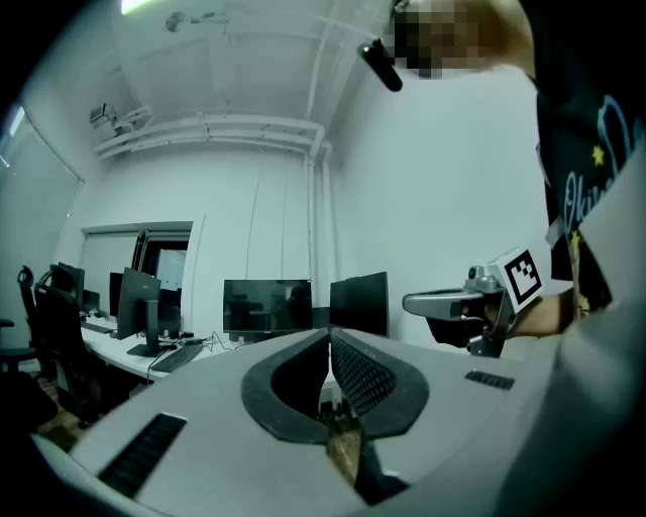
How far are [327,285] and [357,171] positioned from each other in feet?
3.905

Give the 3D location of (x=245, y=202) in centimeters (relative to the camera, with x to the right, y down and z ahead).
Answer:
(-80.6, -55.2, 136.9)

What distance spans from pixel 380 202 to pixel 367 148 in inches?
25.69

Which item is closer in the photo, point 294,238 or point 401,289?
point 401,289

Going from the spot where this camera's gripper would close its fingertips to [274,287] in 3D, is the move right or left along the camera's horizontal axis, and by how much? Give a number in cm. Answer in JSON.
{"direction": "left", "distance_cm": 37.3}

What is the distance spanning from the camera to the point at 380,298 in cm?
70.4

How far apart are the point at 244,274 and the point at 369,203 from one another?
122.4 cm

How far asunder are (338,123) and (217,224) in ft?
7.242

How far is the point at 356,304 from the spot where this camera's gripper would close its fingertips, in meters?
0.788

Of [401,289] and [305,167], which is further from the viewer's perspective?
[305,167]

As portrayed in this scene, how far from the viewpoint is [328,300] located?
1.316 m

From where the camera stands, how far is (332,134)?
204.4cm

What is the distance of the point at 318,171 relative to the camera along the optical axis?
5.610 feet

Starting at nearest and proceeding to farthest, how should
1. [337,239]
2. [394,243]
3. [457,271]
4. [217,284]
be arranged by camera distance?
[457,271] → [394,243] → [217,284] → [337,239]

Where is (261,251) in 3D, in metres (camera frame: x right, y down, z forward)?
(-0.573, -0.051, 1.288)

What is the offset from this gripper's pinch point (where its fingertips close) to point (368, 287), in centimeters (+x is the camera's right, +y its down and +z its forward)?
(21.7, 10.4, 67.9)

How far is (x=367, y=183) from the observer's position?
127.4 cm

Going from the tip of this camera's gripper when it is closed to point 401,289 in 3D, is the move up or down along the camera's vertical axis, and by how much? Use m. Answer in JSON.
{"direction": "down", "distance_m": 0.141}

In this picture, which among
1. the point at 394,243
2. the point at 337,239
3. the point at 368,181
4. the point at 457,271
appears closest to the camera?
the point at 457,271

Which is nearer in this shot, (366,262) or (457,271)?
(457,271)

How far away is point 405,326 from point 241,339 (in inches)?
43.46

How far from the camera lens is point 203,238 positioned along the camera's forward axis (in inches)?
45.70

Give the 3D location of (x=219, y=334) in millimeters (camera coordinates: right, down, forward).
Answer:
(-859, 619, 1001)

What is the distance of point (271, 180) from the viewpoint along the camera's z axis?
1519 millimetres

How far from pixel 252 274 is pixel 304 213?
2.520ft

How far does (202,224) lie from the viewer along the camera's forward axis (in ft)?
3.871

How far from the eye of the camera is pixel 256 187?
1447 mm
